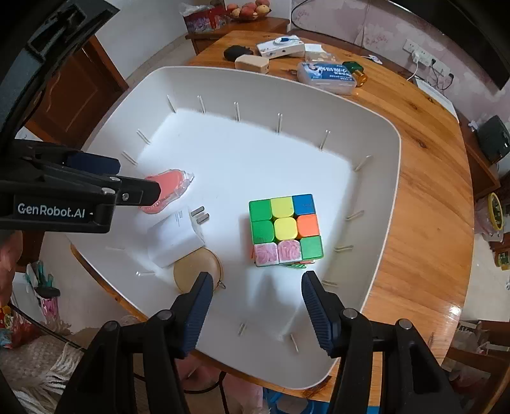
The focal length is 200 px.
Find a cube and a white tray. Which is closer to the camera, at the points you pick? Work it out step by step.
Cube: pixel (310, 245), depth ~ 14.7 cm
White tray: pixel (239, 163), depth ~ 22.5 cm
Comparison: 14.7 < 22.5
Closer: cube
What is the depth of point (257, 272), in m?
0.197
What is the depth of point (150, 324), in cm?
6.4
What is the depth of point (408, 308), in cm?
17.5
